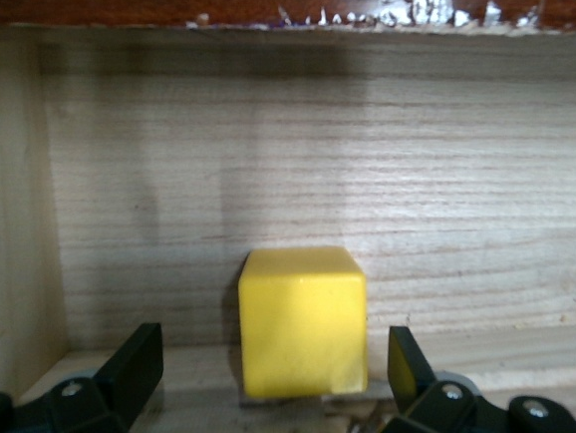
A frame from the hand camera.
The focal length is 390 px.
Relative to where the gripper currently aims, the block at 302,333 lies 1.0 centimeters right and 0.5 centimeters up.
